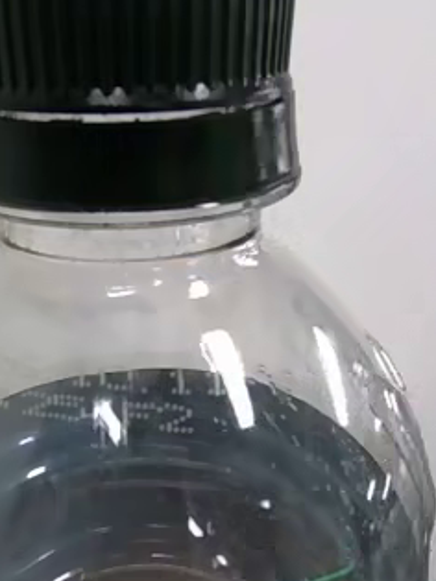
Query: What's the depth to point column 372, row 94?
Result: 62.2 cm
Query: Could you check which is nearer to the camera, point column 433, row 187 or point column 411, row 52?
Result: point column 411, row 52
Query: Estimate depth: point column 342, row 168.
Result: 62.5 cm
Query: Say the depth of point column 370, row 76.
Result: 61.2 cm
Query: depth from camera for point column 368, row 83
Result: 61.3 cm
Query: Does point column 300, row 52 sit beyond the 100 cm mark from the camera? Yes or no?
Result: no
